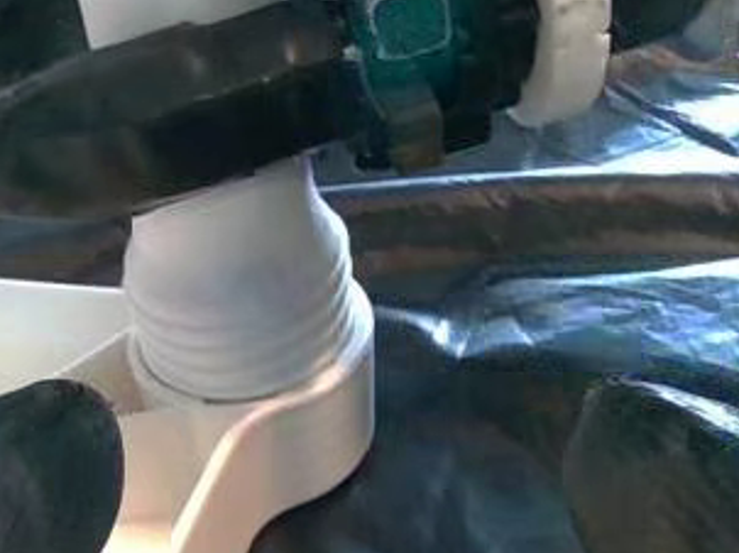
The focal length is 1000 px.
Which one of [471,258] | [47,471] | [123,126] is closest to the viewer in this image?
[47,471]

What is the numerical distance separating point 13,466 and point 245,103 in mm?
84

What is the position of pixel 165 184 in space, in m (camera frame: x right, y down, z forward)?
(-0.032, -0.014, 0.153)

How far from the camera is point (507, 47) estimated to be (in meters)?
0.17

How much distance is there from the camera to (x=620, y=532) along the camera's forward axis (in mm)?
92

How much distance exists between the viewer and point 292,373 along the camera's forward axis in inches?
7.85

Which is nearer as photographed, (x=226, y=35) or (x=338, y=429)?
(x=226, y=35)

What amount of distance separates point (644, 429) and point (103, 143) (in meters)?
0.09

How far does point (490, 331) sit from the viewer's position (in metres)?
0.25

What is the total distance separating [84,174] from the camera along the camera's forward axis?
0.492 ft

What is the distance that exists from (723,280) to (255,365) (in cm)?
12.7

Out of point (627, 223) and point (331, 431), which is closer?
point (331, 431)

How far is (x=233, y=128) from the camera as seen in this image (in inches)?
5.97

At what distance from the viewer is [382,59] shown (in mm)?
157

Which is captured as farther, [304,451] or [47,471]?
[304,451]

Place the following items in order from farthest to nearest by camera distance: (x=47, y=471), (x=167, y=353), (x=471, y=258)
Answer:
(x=471, y=258), (x=167, y=353), (x=47, y=471)

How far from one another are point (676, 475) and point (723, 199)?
0.682 feet

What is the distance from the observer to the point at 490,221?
0.919 ft

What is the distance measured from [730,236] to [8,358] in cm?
18.6

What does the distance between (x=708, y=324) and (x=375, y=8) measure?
0.431ft

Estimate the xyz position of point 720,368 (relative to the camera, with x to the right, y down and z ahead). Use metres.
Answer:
(0.079, 0.021, 0.232)

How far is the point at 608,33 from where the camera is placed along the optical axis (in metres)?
0.17

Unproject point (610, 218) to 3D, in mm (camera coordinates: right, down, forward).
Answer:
(65, -15, 277)
